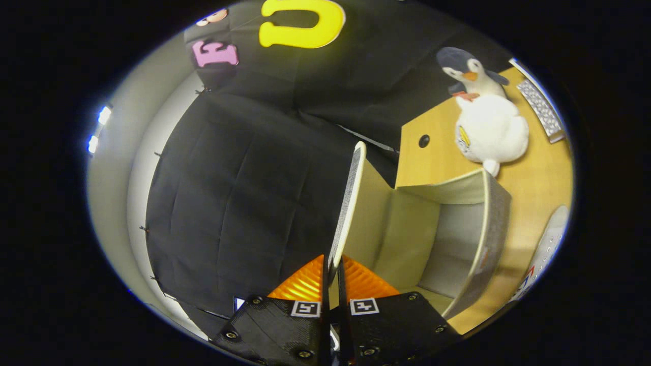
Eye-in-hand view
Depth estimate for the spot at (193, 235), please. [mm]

Looks like 648 mm.

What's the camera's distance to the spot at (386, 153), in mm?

I'd estimate 1027 mm.

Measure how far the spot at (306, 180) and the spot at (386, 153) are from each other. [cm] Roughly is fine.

Best guess: 56 cm.

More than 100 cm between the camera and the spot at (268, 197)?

No

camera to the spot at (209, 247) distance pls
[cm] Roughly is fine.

That's 67 cm.

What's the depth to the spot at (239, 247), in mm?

It's 720 mm away.

